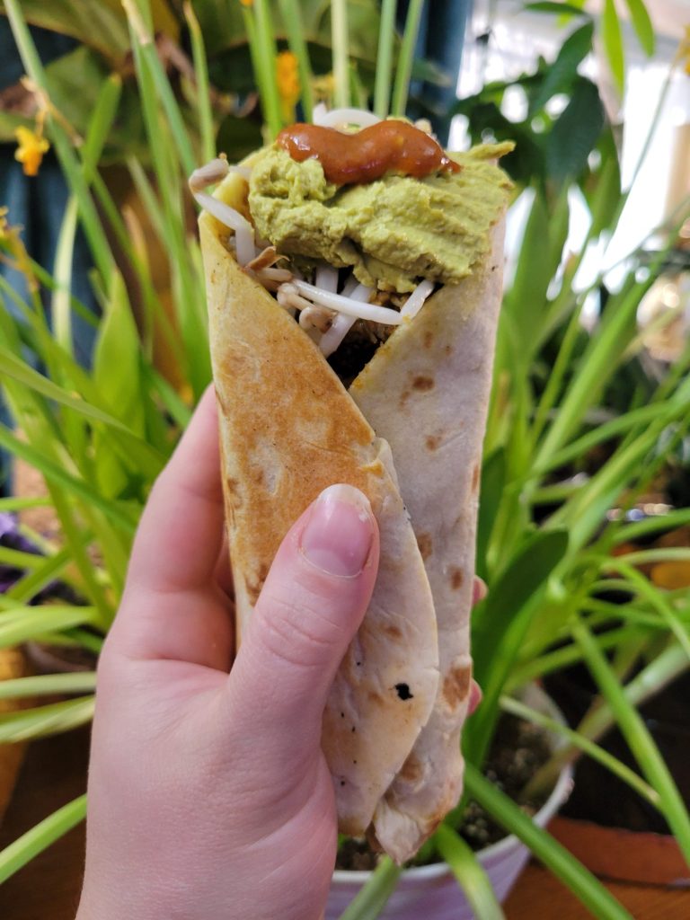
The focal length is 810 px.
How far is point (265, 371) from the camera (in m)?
0.20
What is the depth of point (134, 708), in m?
0.23
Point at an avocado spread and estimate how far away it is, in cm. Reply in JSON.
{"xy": [382, 217], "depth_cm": 18.7}
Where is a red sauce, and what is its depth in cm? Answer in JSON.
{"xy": [367, 152], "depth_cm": 19.2}
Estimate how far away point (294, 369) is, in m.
0.19
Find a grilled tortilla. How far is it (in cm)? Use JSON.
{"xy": [397, 473], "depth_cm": 21.4}
